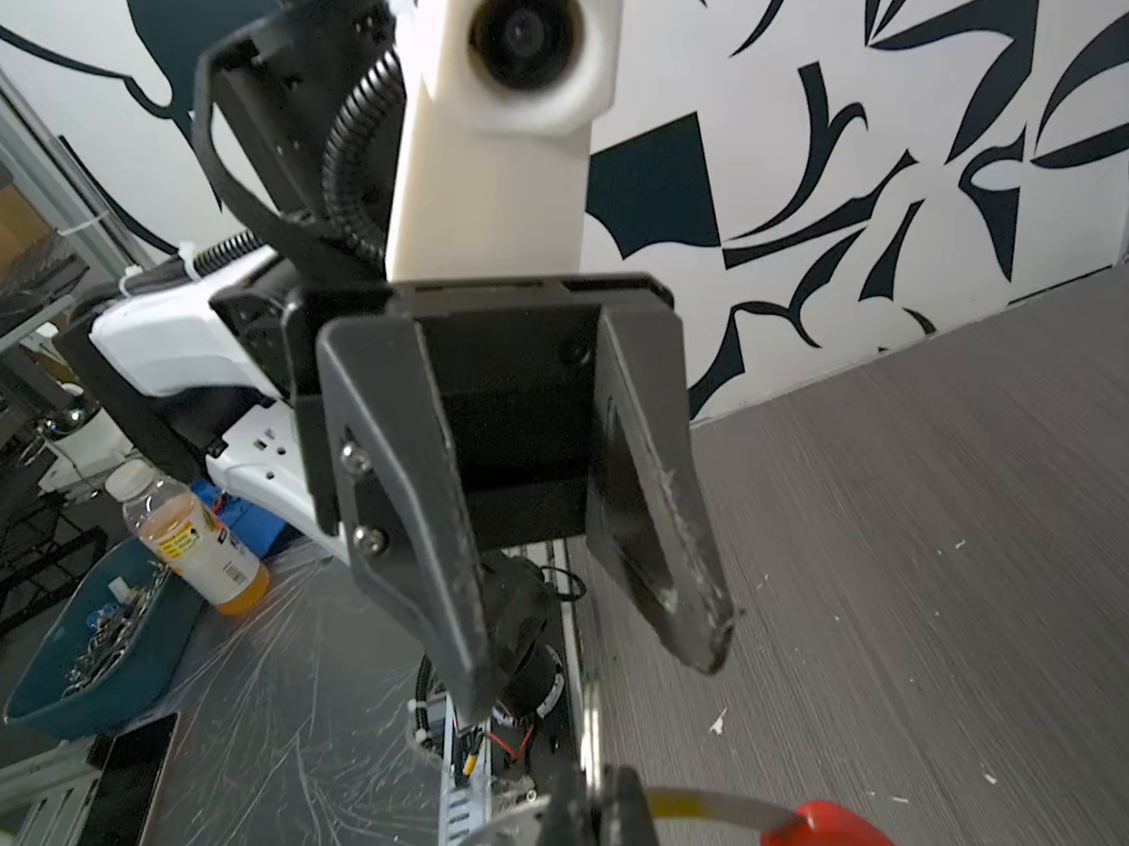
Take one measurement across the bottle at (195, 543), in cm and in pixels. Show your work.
Physical span ≈ 20.0 cm
Edge pixels: (116, 470), (258, 602)
Span in pixels = √((258 - 116)² + (602 - 470)²) = 194 px
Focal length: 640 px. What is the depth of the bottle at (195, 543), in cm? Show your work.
Depth = focal length × physical span / span in pixels = 640 × 20.0 / 194 = 66.0 cm
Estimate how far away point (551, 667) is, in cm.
53.0
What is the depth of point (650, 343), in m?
0.159
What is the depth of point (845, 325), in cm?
77.3
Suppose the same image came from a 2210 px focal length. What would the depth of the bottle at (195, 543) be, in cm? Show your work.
Depth = focal length × physical span / span in pixels = 2210 × 20.0 / 194 = 227.8 cm
